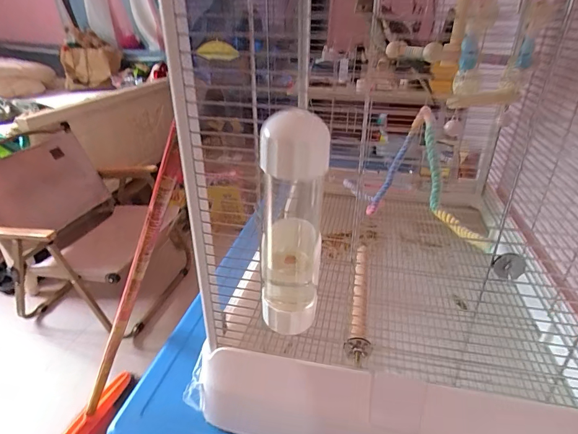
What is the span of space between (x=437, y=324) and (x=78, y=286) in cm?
102.4

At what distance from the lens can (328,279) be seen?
0.64 m

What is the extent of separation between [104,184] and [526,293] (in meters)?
1.48

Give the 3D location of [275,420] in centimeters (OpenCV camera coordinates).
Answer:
(-1.5, 24.3, 44.3)

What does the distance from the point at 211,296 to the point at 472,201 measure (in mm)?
668

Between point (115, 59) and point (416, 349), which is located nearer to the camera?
point (416, 349)

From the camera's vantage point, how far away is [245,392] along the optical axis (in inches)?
17.52

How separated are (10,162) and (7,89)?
1.06m

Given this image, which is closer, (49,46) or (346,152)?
(346,152)

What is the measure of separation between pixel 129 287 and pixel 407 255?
0.55m

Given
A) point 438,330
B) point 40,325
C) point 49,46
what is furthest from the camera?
point 49,46

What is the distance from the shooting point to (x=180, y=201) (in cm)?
179.7

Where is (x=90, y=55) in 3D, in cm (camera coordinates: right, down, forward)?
(-116.8, -94.8, 218.4)

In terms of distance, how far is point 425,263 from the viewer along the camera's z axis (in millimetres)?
776

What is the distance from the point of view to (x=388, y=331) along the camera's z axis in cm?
59.7

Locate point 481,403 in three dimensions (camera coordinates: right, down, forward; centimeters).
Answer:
(19.7, 19.1, 37.8)

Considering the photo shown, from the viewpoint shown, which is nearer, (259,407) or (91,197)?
(259,407)

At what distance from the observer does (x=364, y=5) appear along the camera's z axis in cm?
56.4

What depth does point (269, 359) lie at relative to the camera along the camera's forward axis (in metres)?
0.42

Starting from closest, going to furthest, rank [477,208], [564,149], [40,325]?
[564,149] < [477,208] < [40,325]

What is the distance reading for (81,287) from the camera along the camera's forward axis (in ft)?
3.73

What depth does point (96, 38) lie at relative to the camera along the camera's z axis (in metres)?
2.22

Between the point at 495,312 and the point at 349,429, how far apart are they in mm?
304
